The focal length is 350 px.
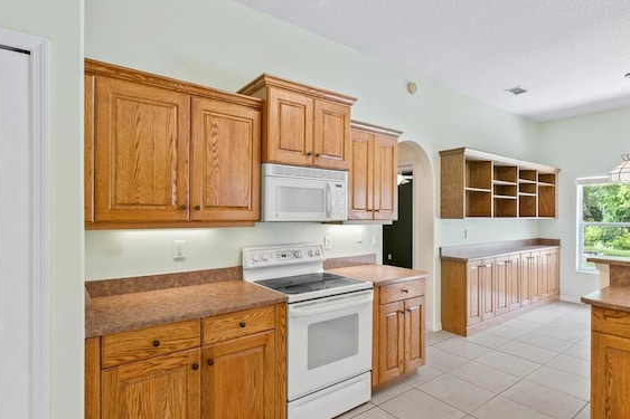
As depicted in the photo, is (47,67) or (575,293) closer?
(47,67)

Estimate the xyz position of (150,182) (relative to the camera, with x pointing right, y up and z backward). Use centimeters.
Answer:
(-96, 16, -202)

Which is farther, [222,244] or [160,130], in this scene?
[222,244]

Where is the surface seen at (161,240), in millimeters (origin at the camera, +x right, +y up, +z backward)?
(-1052, -214, -2378)

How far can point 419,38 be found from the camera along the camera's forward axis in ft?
10.8

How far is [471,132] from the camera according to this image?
4918mm

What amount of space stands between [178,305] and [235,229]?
0.82 metres

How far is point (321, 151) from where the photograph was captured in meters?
2.68

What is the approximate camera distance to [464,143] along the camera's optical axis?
189 inches

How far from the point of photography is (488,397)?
2821mm

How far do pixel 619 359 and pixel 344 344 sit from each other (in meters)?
1.65

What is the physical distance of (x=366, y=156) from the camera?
10.3ft

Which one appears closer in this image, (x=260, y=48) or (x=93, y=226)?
(x=93, y=226)

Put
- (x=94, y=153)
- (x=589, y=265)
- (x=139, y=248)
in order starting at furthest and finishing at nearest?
(x=589, y=265), (x=139, y=248), (x=94, y=153)

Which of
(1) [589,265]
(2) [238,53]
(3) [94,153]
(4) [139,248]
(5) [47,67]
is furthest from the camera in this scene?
(1) [589,265]

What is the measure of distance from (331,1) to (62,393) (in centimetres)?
292

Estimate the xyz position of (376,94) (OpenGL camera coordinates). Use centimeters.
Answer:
(64, 121, -371)

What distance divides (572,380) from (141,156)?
3.90m

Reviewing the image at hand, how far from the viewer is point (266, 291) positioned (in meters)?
2.37

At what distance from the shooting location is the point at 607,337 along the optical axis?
2.18m

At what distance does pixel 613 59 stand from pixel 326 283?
3846 millimetres

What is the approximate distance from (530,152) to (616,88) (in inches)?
64.4

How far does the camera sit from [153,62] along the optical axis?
2.38 metres
